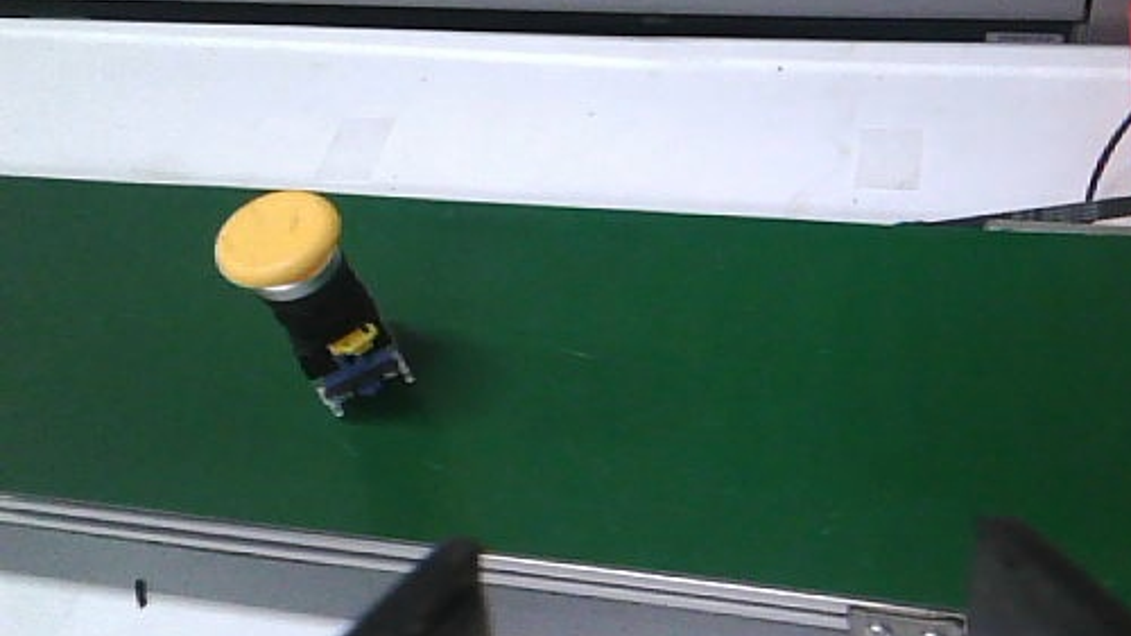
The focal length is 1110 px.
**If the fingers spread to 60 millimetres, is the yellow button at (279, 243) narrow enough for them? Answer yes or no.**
yes

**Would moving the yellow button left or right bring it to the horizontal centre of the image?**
right

